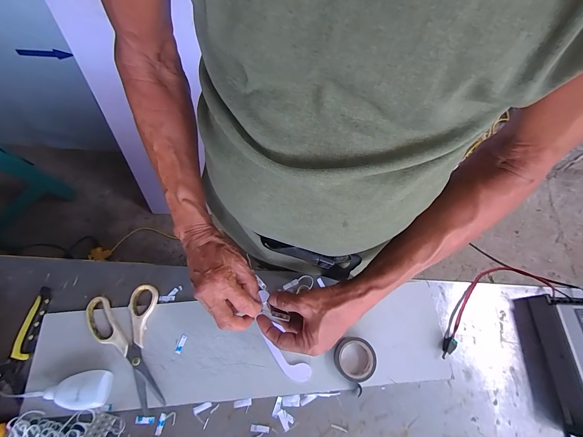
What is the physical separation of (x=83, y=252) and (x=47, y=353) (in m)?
0.957

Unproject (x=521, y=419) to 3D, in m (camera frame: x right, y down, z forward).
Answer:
(0.317, 0.277, 0.375)

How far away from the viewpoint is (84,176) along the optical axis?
1365mm

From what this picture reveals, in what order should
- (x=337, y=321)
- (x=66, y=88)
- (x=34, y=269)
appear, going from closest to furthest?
(x=337, y=321)
(x=34, y=269)
(x=66, y=88)

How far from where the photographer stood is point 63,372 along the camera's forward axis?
15.19 inches

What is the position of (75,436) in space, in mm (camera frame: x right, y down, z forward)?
(-274, 276, 345)

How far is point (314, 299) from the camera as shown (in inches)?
12.63

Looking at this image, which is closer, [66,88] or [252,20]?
[252,20]

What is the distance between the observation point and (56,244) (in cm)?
117.5

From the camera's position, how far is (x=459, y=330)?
1.370ft

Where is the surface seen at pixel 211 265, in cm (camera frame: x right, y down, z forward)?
(-9.8, 5.8, 33.4)

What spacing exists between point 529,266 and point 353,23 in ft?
4.997

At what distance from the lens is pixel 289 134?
23.8 centimetres

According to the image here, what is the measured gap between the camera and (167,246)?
125.5cm

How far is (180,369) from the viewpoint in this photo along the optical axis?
39.4 centimetres

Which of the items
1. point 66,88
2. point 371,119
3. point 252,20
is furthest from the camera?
point 66,88

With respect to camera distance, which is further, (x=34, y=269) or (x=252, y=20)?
(x=34, y=269)

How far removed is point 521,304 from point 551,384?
0.111 m

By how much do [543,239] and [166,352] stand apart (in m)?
1.631

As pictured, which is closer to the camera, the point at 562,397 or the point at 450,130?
the point at 450,130

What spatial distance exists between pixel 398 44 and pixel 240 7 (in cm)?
10.4

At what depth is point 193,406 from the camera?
0.382m

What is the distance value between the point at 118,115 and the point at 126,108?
0.129ft
